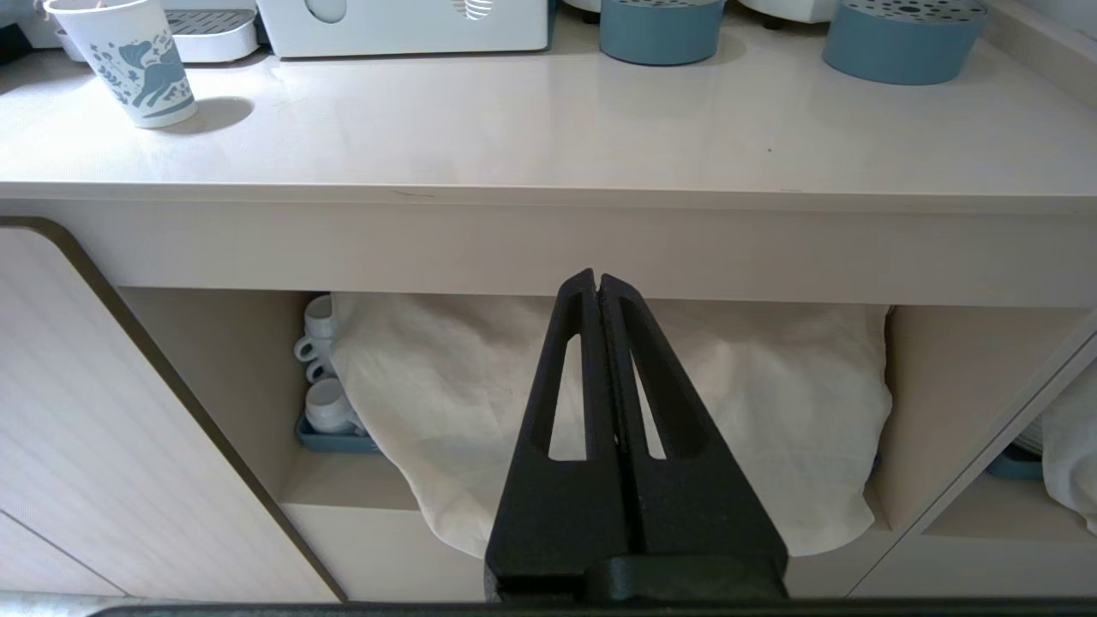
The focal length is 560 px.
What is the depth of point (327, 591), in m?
0.882
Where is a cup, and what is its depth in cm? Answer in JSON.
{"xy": [329, 412], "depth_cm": 76.0}
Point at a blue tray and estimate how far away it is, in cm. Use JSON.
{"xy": [352, 444], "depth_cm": 78.1}
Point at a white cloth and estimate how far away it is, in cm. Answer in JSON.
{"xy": [435, 354], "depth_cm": 70.7}
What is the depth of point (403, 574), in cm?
87.7
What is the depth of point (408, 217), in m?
0.402
